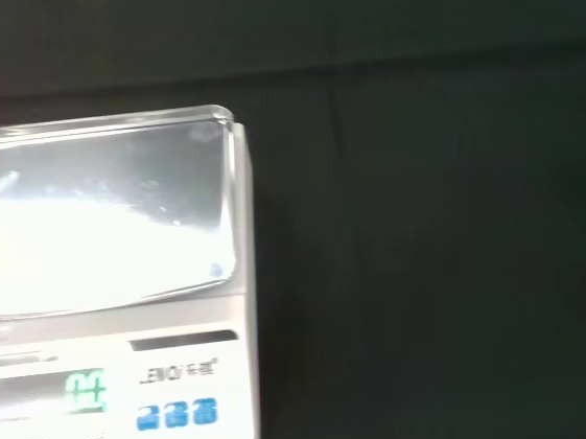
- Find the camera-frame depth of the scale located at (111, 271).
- roughly 0.392 m
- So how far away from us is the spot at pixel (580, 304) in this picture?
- roughly 0.431 m
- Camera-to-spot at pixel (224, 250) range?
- roughly 0.393 m
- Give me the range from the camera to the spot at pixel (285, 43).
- roughly 0.635 m
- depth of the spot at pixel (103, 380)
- roughly 0.374 m
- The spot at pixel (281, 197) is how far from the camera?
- roughly 0.508 m
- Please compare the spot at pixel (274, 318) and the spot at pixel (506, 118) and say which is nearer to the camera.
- the spot at pixel (274, 318)
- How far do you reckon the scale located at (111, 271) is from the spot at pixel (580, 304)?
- roughly 0.308 m
